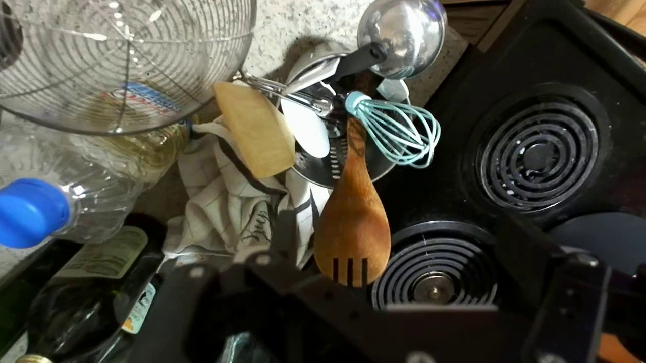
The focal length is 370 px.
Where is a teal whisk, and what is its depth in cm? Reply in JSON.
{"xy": [399, 129], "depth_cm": 29.2}
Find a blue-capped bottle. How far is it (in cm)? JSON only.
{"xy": [33, 212], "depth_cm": 23.3}
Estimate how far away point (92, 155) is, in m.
0.28
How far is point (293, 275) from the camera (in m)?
0.10
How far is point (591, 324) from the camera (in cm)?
8.2
